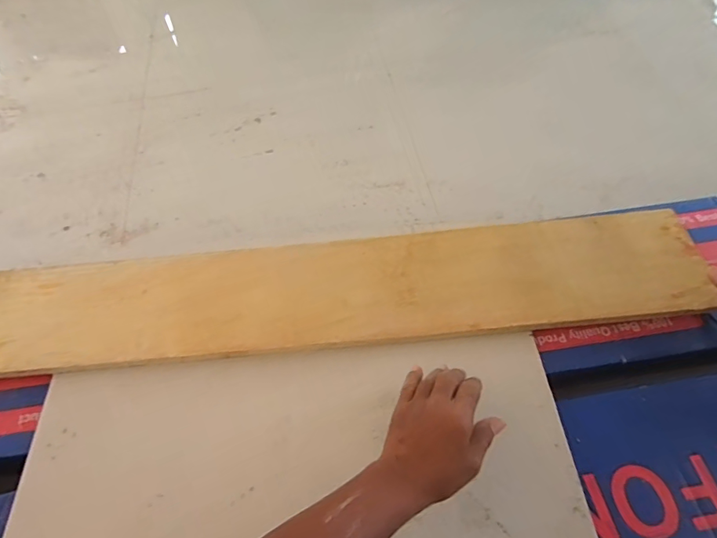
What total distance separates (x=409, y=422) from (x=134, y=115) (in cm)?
95.6

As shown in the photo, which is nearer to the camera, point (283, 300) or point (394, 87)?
point (283, 300)

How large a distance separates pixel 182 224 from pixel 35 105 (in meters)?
0.585

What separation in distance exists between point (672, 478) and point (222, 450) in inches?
19.00

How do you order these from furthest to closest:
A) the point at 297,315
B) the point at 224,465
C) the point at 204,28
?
the point at 204,28
the point at 297,315
the point at 224,465

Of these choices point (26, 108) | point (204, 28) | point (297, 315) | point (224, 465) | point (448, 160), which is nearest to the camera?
point (224, 465)

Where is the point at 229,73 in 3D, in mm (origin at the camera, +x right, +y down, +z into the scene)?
(-327, -492, 1076)

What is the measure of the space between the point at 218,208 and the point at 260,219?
8.9cm

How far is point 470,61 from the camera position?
1.057m

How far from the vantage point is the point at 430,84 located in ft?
3.348

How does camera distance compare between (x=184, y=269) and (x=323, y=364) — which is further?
(x=184, y=269)

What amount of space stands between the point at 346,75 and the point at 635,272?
2.646 ft

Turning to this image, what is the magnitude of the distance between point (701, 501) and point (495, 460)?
210mm

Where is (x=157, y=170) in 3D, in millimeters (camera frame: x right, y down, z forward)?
(-428, -209, 899)

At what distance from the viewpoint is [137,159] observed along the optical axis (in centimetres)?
91.8

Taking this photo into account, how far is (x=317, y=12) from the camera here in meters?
1.243

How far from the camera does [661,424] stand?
1.614 feet

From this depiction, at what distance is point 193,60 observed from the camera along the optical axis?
3.643 feet

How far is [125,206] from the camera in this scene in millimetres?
848

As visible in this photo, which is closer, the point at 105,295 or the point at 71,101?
the point at 105,295

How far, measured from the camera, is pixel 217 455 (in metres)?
0.469

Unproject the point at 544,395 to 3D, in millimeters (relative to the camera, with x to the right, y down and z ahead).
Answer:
(212, 144, 498)

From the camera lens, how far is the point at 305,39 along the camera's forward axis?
1.163 meters
